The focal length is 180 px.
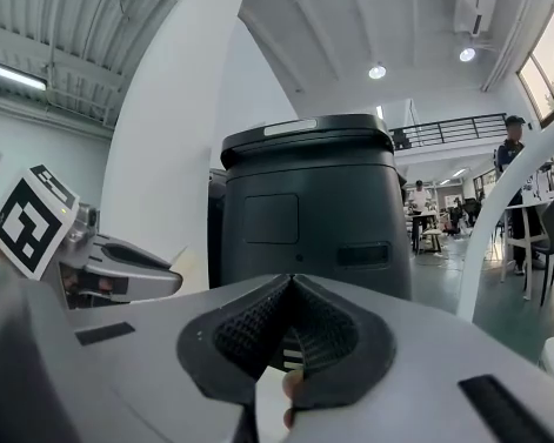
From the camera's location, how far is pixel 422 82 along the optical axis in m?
3.274

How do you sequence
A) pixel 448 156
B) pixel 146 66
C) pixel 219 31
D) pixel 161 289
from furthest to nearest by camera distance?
pixel 448 156
pixel 219 31
pixel 146 66
pixel 161 289

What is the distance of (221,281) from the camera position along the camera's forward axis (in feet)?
1.783

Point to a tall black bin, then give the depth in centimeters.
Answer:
[308, 209], 42.2 centimeters

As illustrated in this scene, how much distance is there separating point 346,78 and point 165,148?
613.5 centimetres

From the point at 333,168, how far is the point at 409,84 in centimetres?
635.4

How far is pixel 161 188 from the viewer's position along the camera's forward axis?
0.369 m

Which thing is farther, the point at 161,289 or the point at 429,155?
the point at 429,155

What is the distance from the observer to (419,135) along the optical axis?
3880mm

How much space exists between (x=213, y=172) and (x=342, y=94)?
6025 millimetres

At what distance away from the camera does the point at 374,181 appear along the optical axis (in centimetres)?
38.5

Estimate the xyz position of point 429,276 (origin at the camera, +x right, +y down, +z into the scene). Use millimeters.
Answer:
(2039, 845, 1942)

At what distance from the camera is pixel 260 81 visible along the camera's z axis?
209.5 centimetres

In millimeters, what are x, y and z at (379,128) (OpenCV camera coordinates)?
(243, -214, 342)

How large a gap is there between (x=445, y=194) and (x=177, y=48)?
283.05 inches

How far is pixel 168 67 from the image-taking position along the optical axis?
324 mm

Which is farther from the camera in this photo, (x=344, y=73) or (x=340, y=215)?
(x=344, y=73)

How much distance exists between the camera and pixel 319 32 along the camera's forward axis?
2.818 meters
